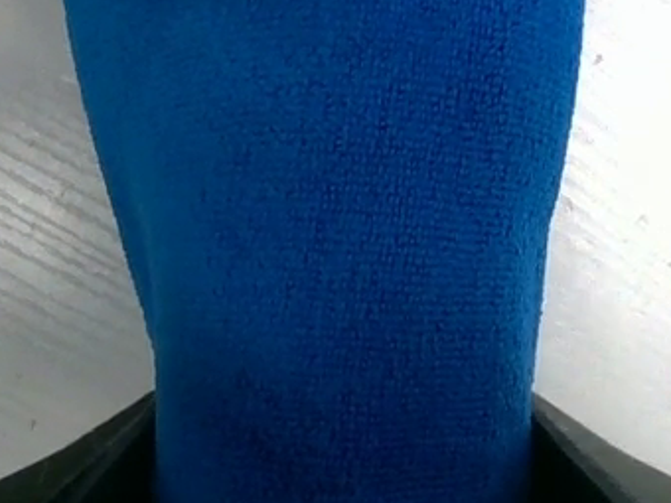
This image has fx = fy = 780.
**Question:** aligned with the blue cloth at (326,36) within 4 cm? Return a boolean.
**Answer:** False

